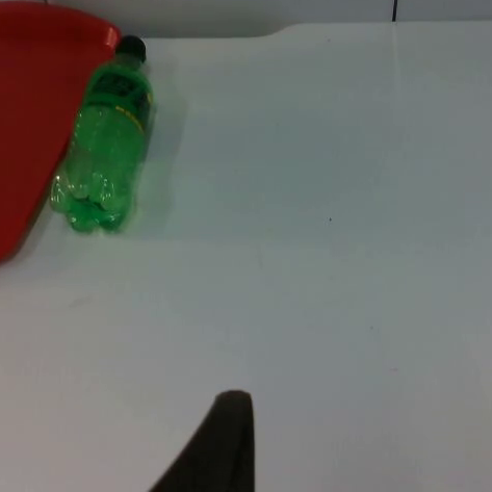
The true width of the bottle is 6.0 cm.
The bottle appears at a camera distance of 50.8 cm.
